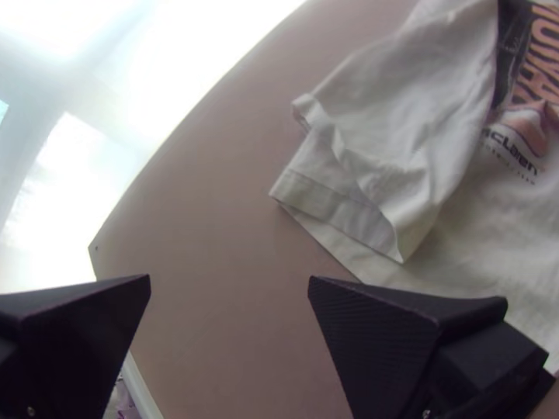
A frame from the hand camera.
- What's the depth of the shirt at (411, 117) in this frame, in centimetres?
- around 21.2 cm
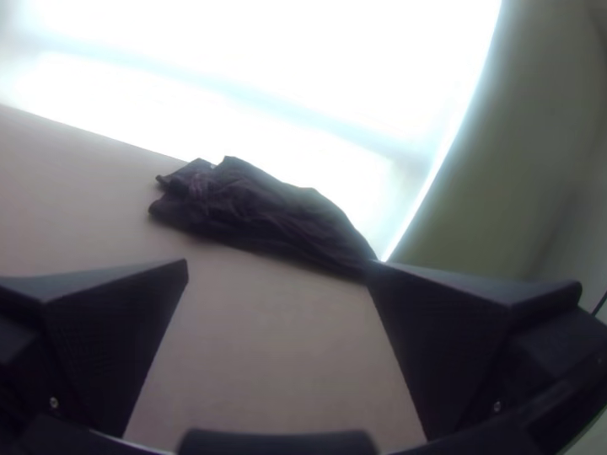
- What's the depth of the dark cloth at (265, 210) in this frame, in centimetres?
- around 40.7 cm
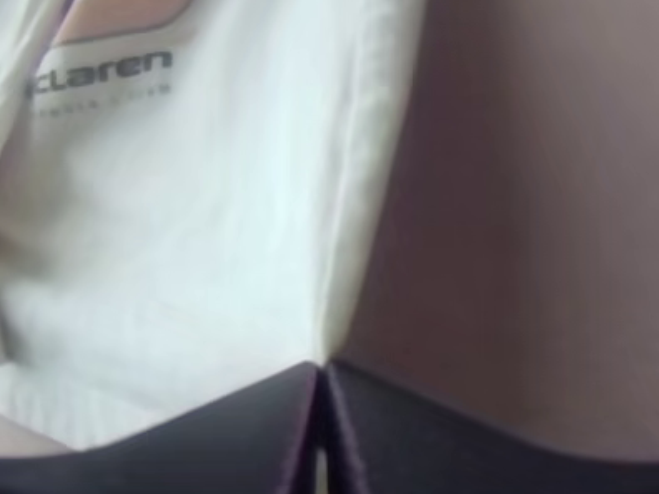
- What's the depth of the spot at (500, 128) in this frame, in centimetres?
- around 15.3 cm
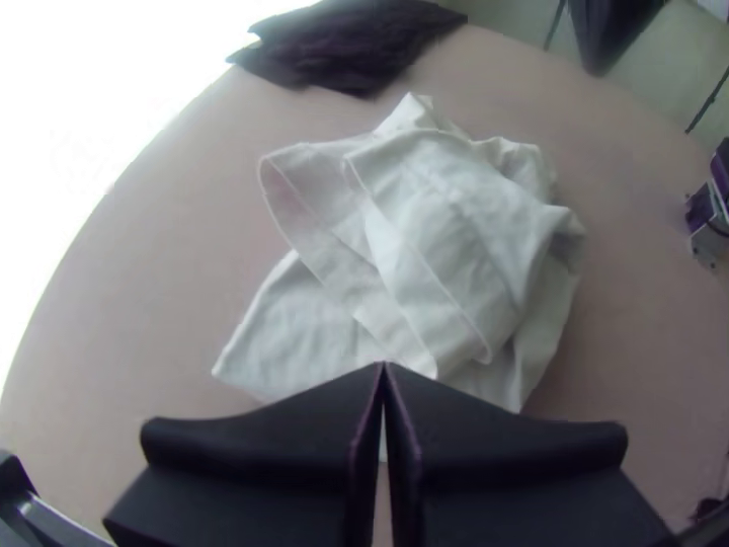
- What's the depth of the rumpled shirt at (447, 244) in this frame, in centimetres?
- around 15.5 cm
